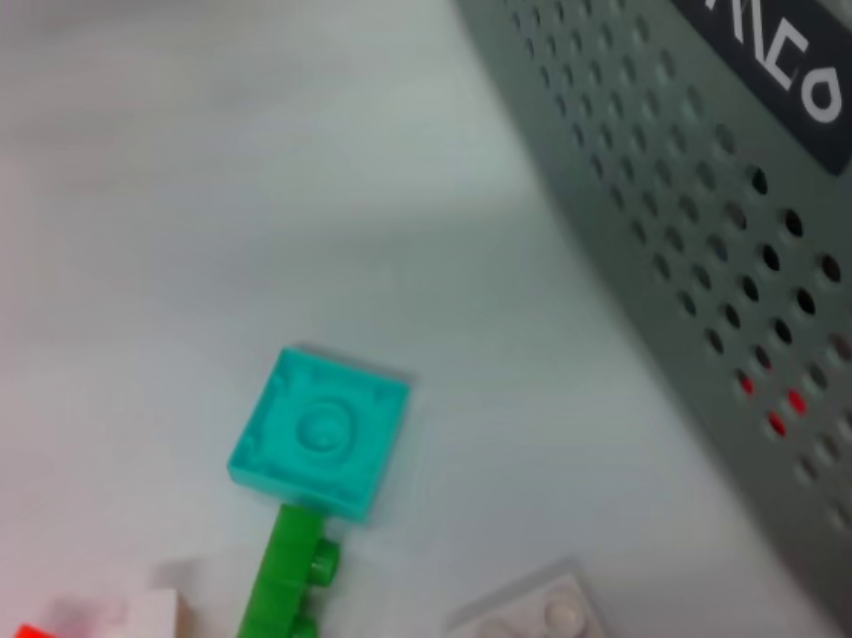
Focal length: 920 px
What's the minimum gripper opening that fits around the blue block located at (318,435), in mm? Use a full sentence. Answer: The blue block located at (318,435) is roughly 31 mm across.
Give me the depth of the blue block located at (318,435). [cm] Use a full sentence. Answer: From where the picture was taken, the blue block located at (318,435) is about 20.7 cm away.
